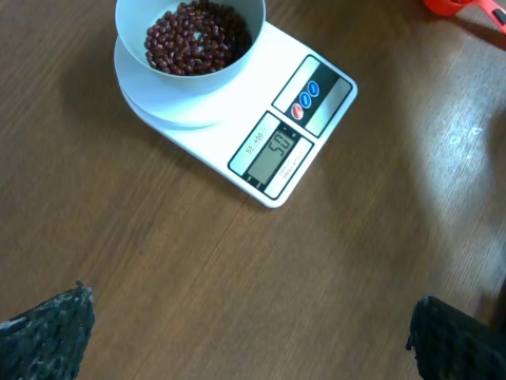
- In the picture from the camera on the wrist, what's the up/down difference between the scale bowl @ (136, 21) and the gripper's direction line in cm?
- Up: 7.4 centimetres
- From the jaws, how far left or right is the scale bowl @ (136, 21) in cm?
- Left: 10.5 centimetres
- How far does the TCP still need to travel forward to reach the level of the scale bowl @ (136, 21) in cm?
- 25.7 centimetres
